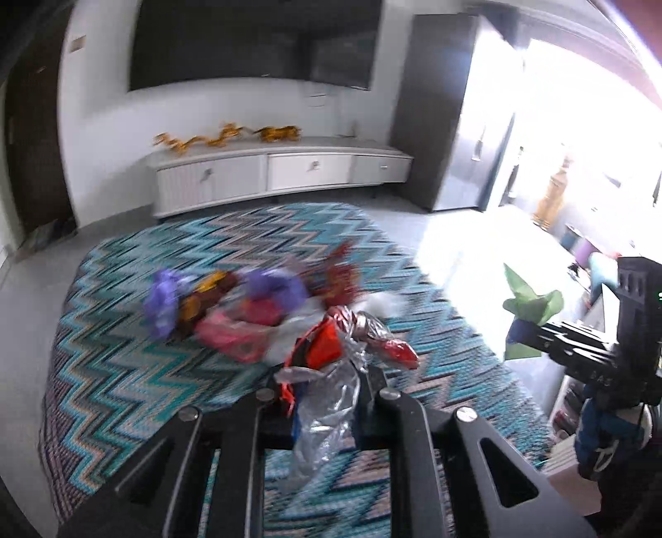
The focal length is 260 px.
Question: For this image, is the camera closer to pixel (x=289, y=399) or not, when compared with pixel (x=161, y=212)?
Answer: Yes

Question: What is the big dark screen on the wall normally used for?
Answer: Watching shows or videos

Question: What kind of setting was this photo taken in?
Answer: It was taken indoors, in a bright room with a grey floor and pale walls.

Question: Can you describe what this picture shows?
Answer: A black gripper holds crinkly clear and red wrapping in front of a pile of colourful items over a zigzag-patterned rug, with a white sideboard and a large wall-mounted screen behind.

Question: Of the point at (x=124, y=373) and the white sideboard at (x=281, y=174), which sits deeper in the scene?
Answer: I think the white sideboard.

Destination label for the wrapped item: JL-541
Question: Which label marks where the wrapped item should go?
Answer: The wrapped item should go to JL-541.

